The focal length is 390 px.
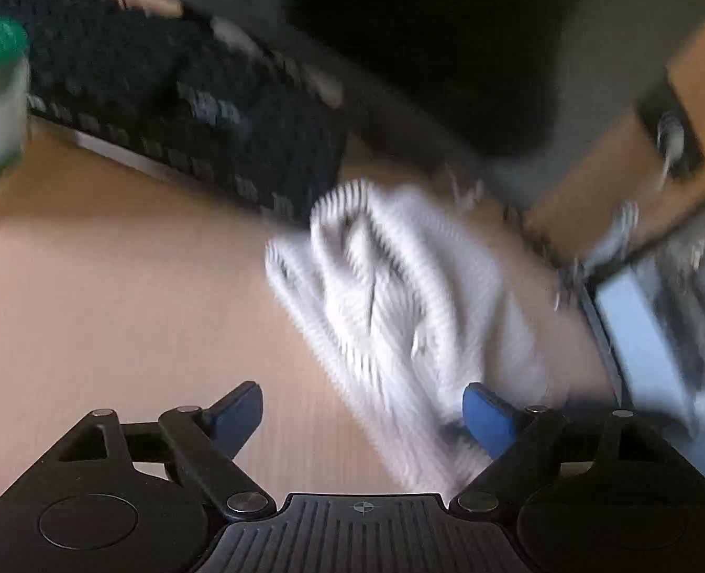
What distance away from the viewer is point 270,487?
16.9 centimetres

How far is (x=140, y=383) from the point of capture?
160 millimetres

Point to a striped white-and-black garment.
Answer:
(403, 304)

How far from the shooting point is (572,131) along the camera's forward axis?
0.952 ft

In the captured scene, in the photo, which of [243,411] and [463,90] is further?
[463,90]

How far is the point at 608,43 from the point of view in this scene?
0.227 m

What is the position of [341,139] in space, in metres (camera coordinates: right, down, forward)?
(-0.009, -0.117, 0.300)

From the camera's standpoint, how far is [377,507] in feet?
0.198

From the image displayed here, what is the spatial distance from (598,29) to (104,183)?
0.379 metres

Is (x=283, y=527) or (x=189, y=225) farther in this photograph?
(x=189, y=225)

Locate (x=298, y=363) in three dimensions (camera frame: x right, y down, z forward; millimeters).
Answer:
(-31, 44, 223)

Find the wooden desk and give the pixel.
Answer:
(110, 304)

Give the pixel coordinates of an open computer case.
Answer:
(702, 288)

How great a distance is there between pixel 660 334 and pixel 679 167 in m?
0.294

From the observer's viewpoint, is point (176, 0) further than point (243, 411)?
Yes

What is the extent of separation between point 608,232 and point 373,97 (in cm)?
56.4

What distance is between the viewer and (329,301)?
0.222m

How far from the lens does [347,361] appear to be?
0.227 meters

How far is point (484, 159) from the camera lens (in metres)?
0.308

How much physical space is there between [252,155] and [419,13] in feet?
0.505
